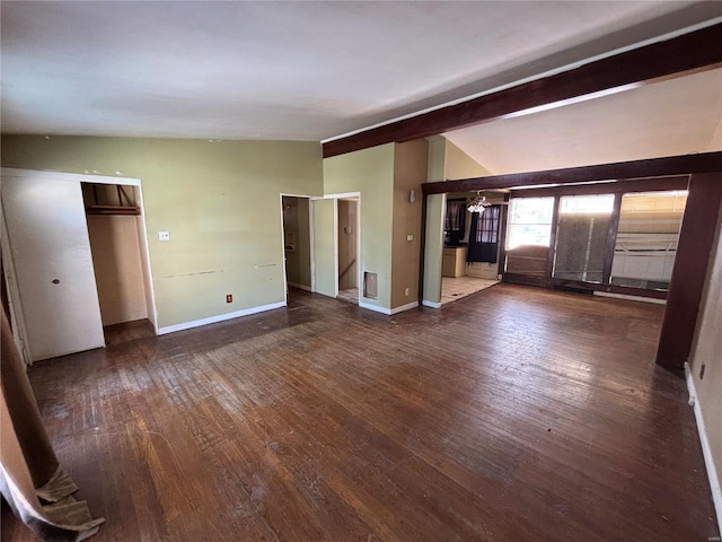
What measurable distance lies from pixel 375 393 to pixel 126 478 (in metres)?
1.88

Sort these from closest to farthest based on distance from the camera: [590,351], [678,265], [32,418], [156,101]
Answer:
[32,418] < [156,101] < [678,265] < [590,351]

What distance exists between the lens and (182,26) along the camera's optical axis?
1.59 m

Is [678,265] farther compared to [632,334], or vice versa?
[632,334]

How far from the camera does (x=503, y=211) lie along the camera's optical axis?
25.2 feet

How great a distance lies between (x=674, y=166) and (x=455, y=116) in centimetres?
216

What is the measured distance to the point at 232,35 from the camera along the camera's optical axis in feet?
5.74

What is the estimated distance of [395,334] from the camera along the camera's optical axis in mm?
4270

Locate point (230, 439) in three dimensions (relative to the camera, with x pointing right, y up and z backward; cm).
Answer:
(-98, -126, -225)

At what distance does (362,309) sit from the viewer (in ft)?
17.7

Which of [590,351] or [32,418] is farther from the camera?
[590,351]

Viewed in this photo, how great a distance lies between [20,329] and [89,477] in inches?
94.6

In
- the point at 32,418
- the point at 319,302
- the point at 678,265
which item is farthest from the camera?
the point at 319,302

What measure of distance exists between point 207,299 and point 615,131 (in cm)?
621

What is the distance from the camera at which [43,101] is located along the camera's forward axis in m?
2.27

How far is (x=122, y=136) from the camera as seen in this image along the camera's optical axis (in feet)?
12.0

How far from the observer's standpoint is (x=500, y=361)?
348cm

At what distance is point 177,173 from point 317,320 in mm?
2905

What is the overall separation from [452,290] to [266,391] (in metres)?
5.06

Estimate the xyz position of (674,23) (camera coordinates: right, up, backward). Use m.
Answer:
(2.16, 1.71, -2.07)

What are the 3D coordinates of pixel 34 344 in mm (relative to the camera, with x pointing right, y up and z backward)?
(-3661, -828, -3363)

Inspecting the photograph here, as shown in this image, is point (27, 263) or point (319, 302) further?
point (319, 302)

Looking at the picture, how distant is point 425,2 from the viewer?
167cm
